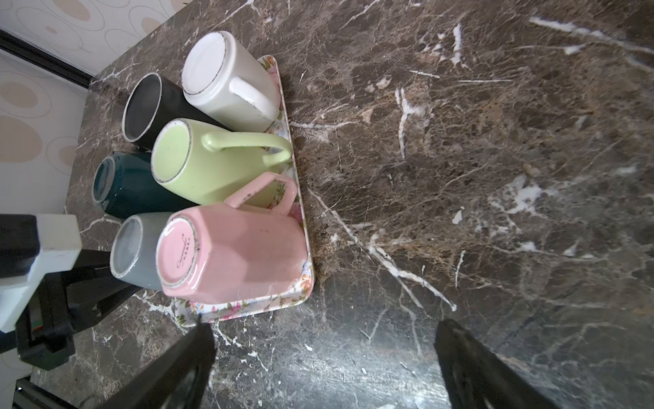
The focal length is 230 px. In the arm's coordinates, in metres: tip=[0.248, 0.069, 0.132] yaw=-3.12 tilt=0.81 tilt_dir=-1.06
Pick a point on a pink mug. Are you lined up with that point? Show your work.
Pink mug: pixel (230, 247)
Where the gripper would land, going straight down: (388, 295)
Error right in the picture ≈ -0.084 m
Error up in the picture ≈ 0.035 m
Picture right, in the arm's axes = (cos(yaw), sin(yaw)) = (cos(-3.12), sin(-3.12)) = (-1.000, -0.022)
Picture up, in the arm's axes = (-sin(yaw), cos(yaw)) = (0.022, -1.000)
Move = error right * picture right + error up * picture up = -0.084 * (-1.000, -0.022) + 0.035 * (0.022, -1.000) = (0.085, -0.033) m
Goal = tip + move = (0.248, 0.069) + (0.085, -0.033) = (0.333, 0.036) m
Length of the move = sqrt(0.085^2 + (-0.033)^2) = 0.091 m
Lined up (within 0.02 m)? 0.091 >= 0.02, so no
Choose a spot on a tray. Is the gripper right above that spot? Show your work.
Tray: pixel (187, 308)
Where the gripper would land, going straight down: (388, 295)
Error right in the picture ≈ -0.263 m
Error up in the picture ≈ -0.032 m
Picture right, in the arm's axes = (cos(yaw), sin(yaw)) = (cos(-3.12), sin(-3.12)) = (-1.000, -0.022)
Picture up, in the arm's axes = (-sin(yaw), cos(yaw)) = (0.022, -1.000)
Move = error right * picture right + error up * picture up = -0.263 * (-1.000, -0.022) + (-0.032) * (0.022, -1.000) = (0.262, 0.038) m
Goal = tip + move = (0.248, 0.069) + (0.262, 0.038) = (0.510, 0.107) m
Length of the move = sqrt(0.262^2 + 0.038^2) = 0.265 m
Lined up (within 0.02 m)? 0.265 >= 0.02, so no
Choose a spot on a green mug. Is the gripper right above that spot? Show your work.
Green mug: pixel (205, 161)
Where the gripper would land, going straight down: (388, 295)
Error right in the picture ≈ -0.129 m
Error up in the picture ≈ 0.105 m
Picture right, in the arm's axes = (cos(yaw), sin(yaw)) = (cos(-3.12), sin(-3.12)) = (-1.000, -0.022)
Picture up, in the arm's axes = (-sin(yaw), cos(yaw)) = (0.022, -1.000)
Move = error right * picture right + error up * picture up = -0.129 * (-1.000, -0.022) + 0.105 * (0.022, -1.000) = (0.131, -0.102) m
Goal = tip + move = (0.248, 0.069) + (0.131, -0.102) = (0.379, -0.033) m
Length of the move = sqrt(0.131^2 + (-0.102)^2) = 0.166 m
Lined up (within 0.02 m)? 0.166 >= 0.02, so no
